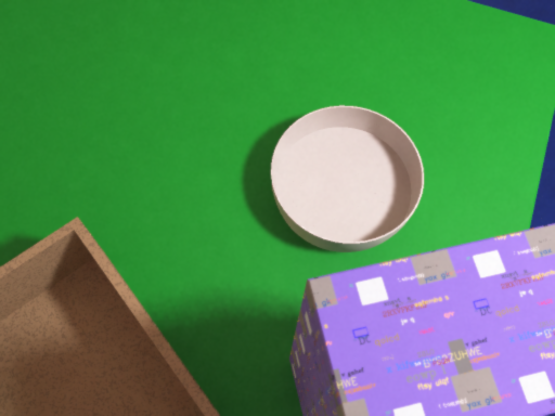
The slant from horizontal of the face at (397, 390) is 0 degrees.
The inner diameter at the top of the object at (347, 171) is 11 centimeters.
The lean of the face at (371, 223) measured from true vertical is 90 degrees.
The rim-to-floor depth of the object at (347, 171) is 3 centimeters.
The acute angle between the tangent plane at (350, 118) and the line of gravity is 6 degrees.
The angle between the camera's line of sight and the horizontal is 67 degrees.
